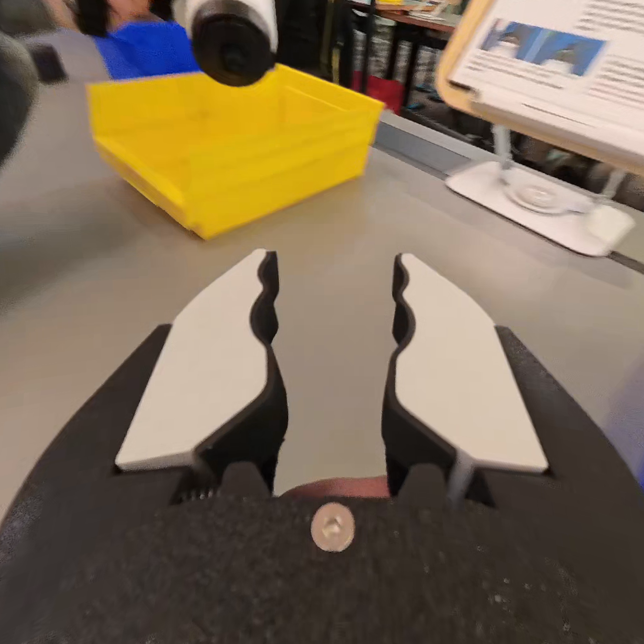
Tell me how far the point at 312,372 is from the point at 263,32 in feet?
0.881

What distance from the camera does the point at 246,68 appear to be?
274 mm

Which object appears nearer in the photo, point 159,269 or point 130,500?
point 130,500

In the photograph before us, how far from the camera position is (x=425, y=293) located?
0.331 feet

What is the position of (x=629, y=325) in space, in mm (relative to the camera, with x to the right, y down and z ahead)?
(301, 1, 332)

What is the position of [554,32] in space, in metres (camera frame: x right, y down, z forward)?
(0.253, -0.316, 0.337)

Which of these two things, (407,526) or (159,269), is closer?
(407,526)

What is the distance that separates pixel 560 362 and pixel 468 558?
1.017 feet

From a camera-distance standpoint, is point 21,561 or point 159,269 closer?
point 21,561

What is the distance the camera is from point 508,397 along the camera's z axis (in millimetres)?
73

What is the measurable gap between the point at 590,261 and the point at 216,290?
46.3 centimetres

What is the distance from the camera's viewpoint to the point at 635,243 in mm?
431

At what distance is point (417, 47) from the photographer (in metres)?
2.323

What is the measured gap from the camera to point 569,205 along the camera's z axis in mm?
472

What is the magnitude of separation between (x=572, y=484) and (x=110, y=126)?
1.743 ft

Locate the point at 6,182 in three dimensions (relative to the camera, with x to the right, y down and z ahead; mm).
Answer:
(-382, -174, 425)

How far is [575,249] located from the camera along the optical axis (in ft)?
1.325

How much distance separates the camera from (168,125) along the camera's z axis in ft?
1.482

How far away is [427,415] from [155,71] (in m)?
0.825

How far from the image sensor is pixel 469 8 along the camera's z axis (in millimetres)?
383

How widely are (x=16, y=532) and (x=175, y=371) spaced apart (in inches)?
1.30
